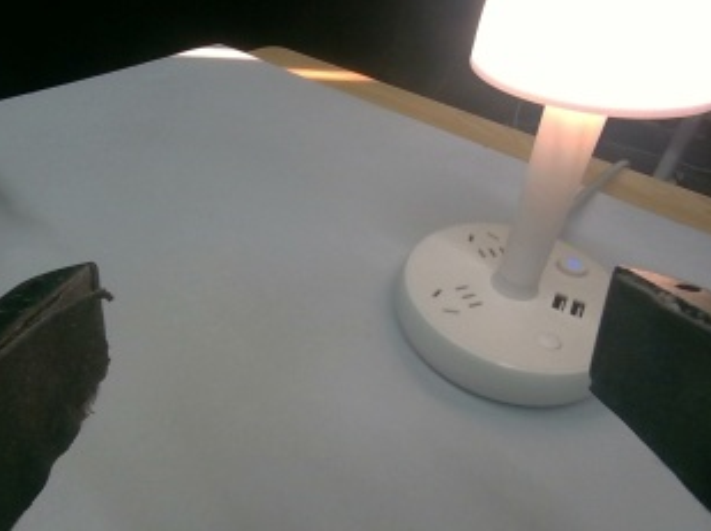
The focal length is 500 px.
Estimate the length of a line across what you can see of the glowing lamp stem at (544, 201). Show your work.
Actual span ~ 2.1 cm
Opposite edges: (523, 195), (569, 210)
Span in pixels = sqrt((569 - 523)**2 + (210 - 195)**2) = 48 px
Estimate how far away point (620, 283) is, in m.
0.081
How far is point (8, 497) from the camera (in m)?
0.063
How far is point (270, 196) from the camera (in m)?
0.381
